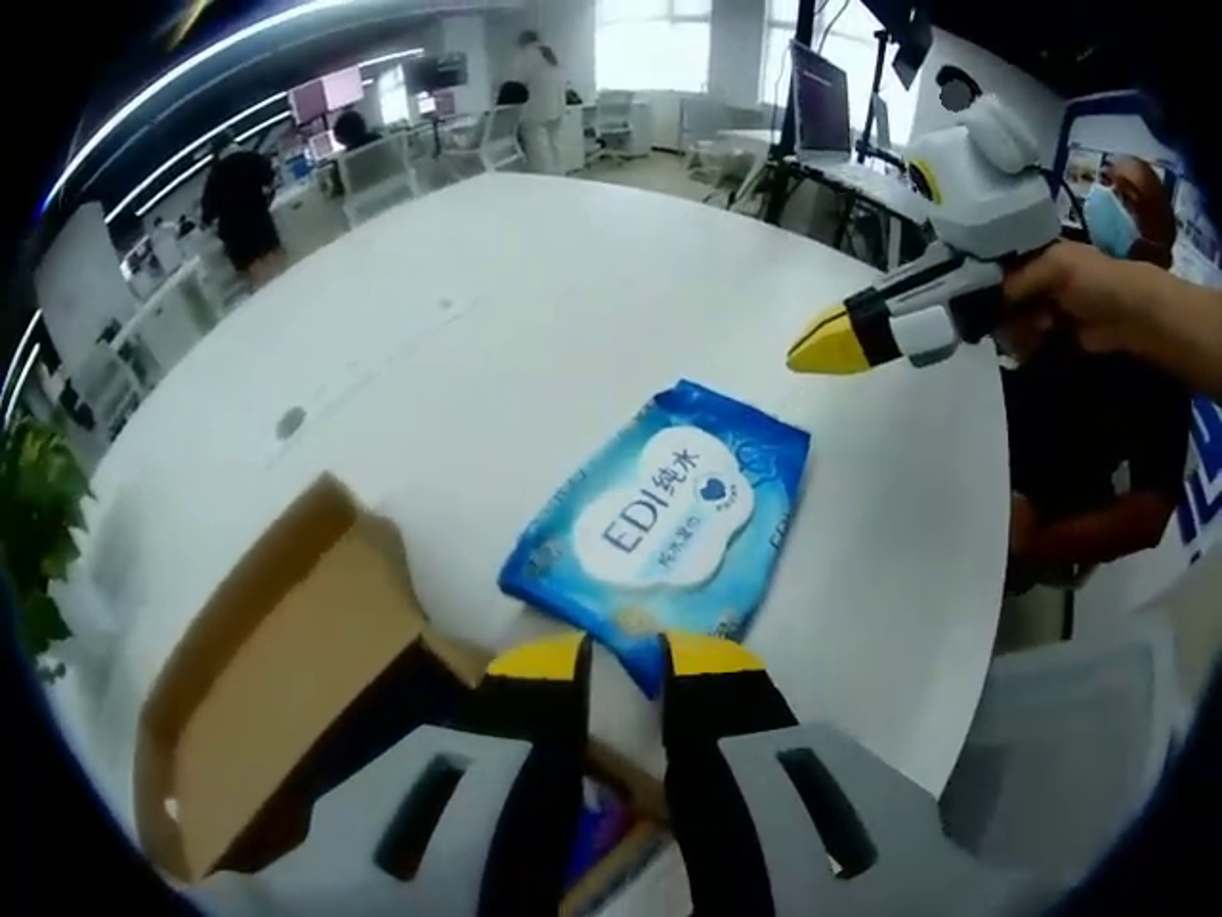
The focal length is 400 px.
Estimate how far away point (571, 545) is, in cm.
19.3
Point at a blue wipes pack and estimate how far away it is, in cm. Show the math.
Position in the image: (659, 539)
Edge pixels: (586, 463), (765, 591)
Span in pixels = sqrt((765 - 586)**2 + (591 - 463)**2) = 220 px
Physical span ~ 11.8 cm
Distance from the camera = focal length * physical span / span in pixels = 400 * 11.8 / 220 = 21.5 cm
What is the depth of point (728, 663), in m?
0.089
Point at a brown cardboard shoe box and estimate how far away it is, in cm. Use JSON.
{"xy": [312, 660], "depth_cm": 16.1}
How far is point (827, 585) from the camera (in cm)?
21.3
